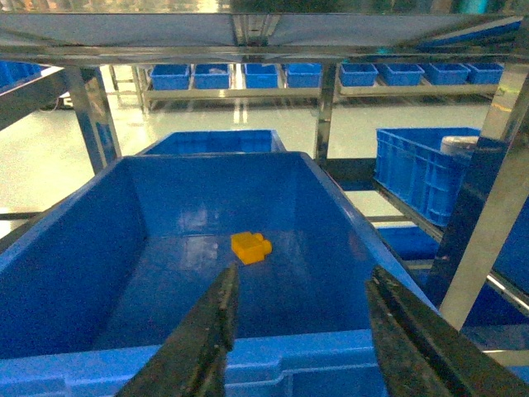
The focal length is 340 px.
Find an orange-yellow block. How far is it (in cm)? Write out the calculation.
Location: (250, 246)
Edges: (231, 248), (272, 248)
Apparent span = 272 - 231 = 41 px
Real span ~ 7.6 cm
Depth = focal length * real span / apparent span = 340 * 7.6 / 41 = 63.0 cm
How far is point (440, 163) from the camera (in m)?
0.702
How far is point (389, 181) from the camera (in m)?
0.991
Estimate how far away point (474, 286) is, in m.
0.350
